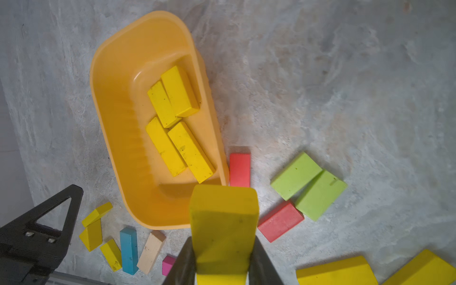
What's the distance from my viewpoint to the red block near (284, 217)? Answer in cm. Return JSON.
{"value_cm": 22.3}
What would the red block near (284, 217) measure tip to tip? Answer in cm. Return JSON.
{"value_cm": 5.9}
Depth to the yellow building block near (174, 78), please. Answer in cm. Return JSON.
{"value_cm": 21.9}
